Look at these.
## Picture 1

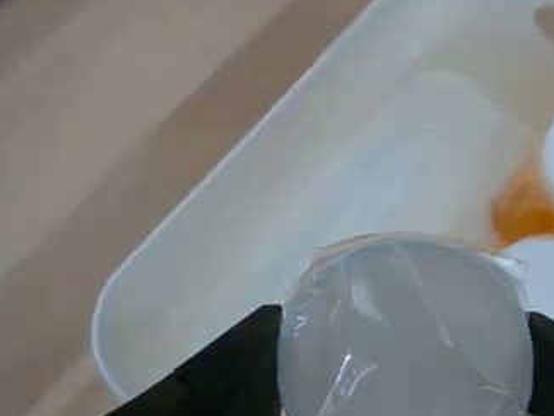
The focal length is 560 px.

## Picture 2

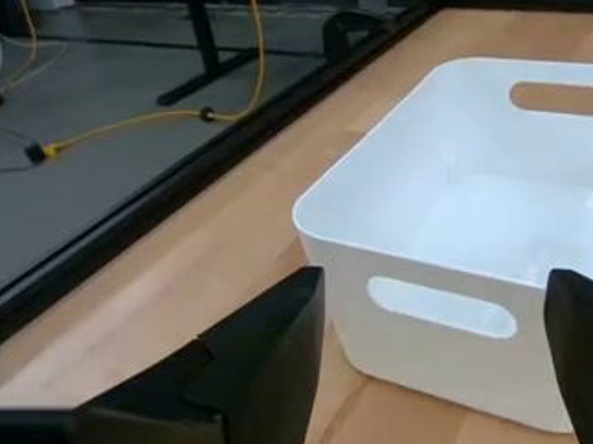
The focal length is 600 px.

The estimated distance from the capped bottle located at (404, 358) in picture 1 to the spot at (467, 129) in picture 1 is 186 millimeters.
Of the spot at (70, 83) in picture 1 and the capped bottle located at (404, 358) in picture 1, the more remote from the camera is the spot at (70, 83) in picture 1.
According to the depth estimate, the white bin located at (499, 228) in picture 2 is 338 millimeters from the camera.
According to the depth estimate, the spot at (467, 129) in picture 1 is 249 millimeters from the camera.
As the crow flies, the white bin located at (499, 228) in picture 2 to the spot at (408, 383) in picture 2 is 126 millimeters.
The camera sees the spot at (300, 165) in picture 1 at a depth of 234 millimeters.
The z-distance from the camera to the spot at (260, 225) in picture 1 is 240 millimeters.
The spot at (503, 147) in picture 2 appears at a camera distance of 368 millimeters.
